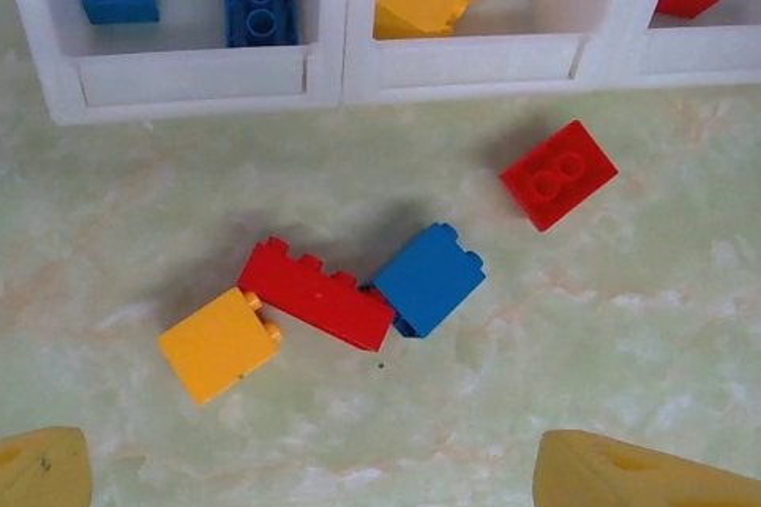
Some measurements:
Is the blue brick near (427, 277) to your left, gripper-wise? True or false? false
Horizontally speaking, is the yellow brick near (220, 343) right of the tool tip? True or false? false
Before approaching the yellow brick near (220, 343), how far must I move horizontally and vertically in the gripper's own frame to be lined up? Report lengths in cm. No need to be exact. Move the gripper 4 cm left and 9 cm down.
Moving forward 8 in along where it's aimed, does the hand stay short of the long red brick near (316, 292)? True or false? false
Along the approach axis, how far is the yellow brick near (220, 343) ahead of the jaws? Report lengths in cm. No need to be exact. 12 cm from the fingertips.
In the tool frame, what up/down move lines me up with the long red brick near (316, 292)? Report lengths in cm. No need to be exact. Move 7 cm down.
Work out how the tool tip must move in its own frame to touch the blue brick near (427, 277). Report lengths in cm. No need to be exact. In the end effector's own frame, reaching the blue brick near (427, 277) takes a move of 5 cm right, 7 cm down and 15 cm forward.
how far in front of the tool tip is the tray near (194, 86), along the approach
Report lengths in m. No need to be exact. About 0.18 m, forward only.
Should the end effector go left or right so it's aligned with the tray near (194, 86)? Easy: left.
